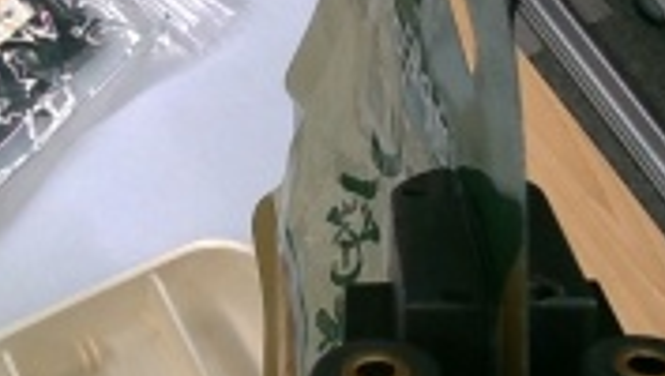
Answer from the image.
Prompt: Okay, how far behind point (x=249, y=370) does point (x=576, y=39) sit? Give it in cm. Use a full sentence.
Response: The front-to-back separation from point (x=249, y=370) back to point (x=576, y=39) is 102.4 centimeters.

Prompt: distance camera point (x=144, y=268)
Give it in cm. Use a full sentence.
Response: Measured from the camera, point (x=144, y=268) is 27.3 centimeters away.

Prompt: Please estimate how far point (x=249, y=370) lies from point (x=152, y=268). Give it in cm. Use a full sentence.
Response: Measured point to point, point (x=249, y=370) and point (x=152, y=268) are 6.5 centimeters apart.

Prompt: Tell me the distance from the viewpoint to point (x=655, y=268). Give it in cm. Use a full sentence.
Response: Point (x=655, y=268) lies at roughly 40.3 centimeters from the camera.

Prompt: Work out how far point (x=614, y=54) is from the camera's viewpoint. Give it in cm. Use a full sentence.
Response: From where the picture was taken, point (x=614, y=54) is about 134.7 centimeters away.

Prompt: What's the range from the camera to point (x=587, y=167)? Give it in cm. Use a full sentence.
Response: In this image, the depth of point (x=587, y=167) is roughly 41.9 centimeters.

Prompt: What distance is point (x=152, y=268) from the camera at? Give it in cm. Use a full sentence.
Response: The range from the camera to point (x=152, y=268) is 27.3 centimeters.

